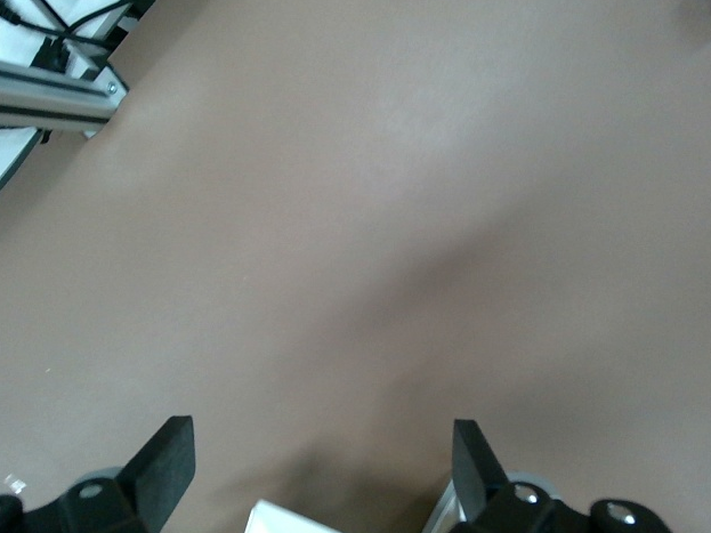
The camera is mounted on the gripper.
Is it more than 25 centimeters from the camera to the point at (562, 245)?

Yes.

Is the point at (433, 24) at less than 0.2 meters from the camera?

No.

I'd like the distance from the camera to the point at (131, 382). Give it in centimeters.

It's 57.2 centimeters away.

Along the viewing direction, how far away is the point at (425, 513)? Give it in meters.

The depth is 0.542 meters.

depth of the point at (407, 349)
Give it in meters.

0.496 meters.

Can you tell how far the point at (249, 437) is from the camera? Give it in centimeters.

56.1 centimeters from the camera.

